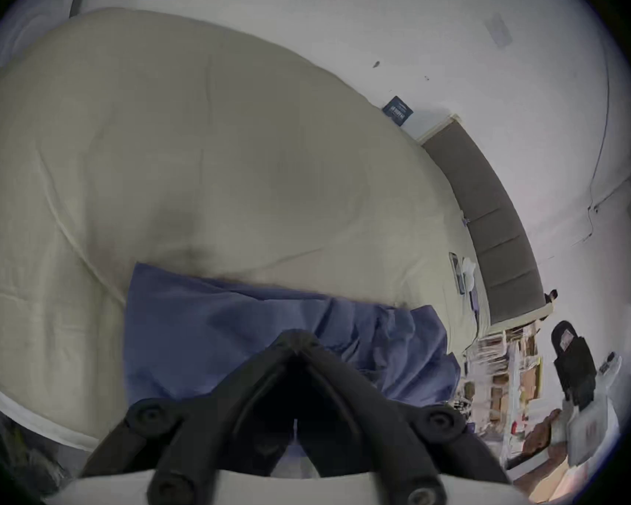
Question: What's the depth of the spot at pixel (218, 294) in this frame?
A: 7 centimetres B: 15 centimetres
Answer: B

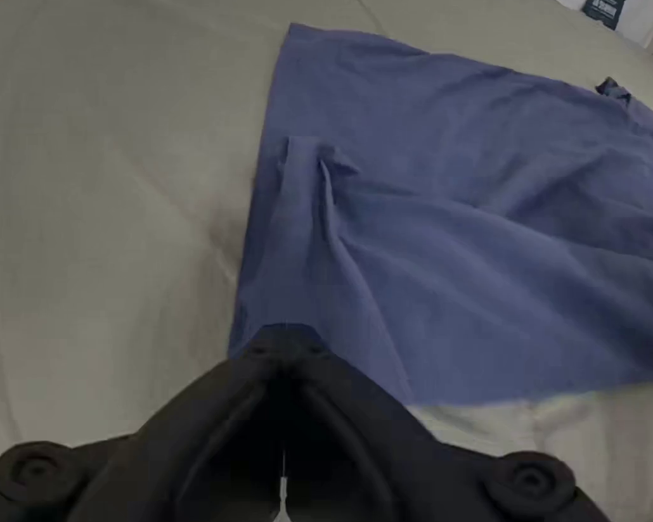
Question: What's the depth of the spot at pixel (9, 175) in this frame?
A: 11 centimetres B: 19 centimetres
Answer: B

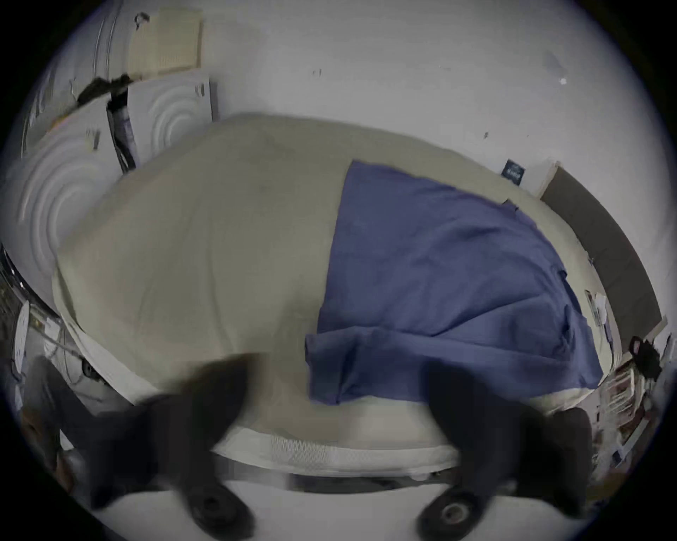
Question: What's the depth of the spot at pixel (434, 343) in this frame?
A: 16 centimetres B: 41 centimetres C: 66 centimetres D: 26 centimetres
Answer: A

